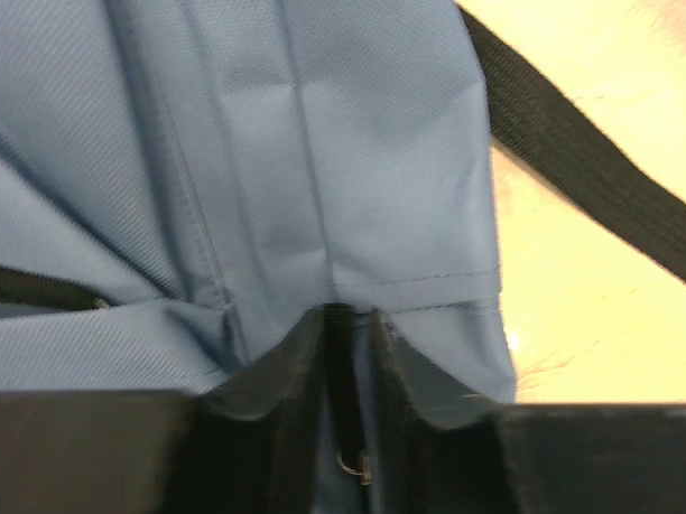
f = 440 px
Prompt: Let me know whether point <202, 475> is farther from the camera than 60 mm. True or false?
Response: False.

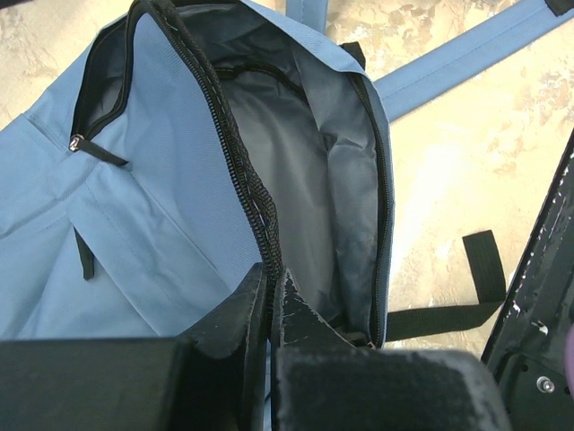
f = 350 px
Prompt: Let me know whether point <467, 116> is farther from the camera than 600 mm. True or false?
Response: False.

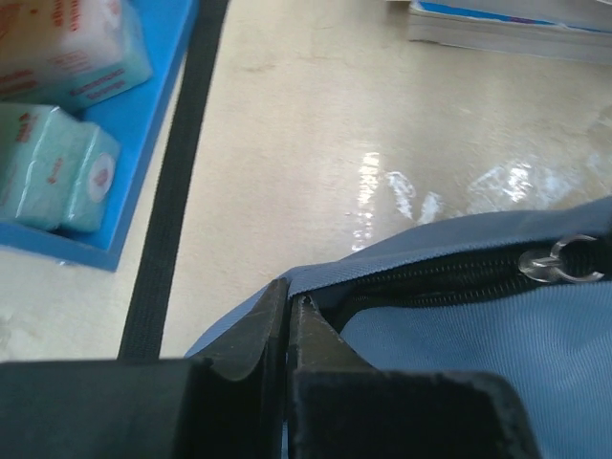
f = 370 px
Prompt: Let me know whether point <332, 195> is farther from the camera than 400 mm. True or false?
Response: False.

